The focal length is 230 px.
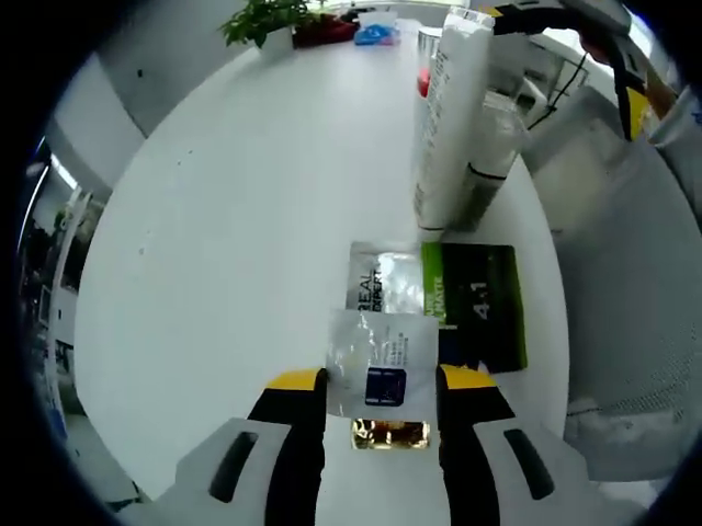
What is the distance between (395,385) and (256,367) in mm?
132

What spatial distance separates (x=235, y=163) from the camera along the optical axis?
277 mm

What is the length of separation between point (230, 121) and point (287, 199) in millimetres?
323

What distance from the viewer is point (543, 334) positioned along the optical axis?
0.17 m

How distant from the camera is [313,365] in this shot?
176 millimetres

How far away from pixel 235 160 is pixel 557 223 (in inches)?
18.20

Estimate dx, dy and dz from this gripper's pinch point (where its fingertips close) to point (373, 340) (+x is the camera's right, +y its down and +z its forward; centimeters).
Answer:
(0.3, -1.0, 0.5)

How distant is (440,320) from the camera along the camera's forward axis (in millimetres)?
179

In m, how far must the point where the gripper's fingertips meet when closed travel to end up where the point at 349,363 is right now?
0.01

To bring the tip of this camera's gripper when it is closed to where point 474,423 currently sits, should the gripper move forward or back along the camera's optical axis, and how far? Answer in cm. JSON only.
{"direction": "back", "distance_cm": 6.6}

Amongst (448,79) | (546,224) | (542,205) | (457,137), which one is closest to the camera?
(448,79)

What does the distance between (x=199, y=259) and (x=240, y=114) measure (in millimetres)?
343

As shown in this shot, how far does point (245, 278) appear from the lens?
0.682 ft

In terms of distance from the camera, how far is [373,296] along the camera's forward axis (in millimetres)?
191

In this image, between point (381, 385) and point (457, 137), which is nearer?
point (457, 137)

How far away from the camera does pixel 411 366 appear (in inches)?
4.86

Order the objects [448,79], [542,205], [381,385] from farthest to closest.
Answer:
[542,205], [381,385], [448,79]

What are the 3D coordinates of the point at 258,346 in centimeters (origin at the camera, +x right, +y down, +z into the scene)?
(-10.3, 6.9, 18.3)

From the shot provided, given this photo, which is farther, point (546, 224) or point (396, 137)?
point (396, 137)

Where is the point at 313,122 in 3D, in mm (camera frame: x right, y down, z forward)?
(-92, -226, 295)

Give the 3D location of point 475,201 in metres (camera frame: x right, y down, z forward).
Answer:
(0.079, -0.053, 0.162)

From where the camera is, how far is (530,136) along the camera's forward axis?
233mm

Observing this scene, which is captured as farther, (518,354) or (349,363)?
(518,354)

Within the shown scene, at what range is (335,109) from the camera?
30.5cm

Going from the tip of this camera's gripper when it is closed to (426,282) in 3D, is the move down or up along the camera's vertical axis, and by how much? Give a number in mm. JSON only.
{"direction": "up", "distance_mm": 40}

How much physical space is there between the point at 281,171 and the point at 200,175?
17.4 centimetres

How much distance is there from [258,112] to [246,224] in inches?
11.34
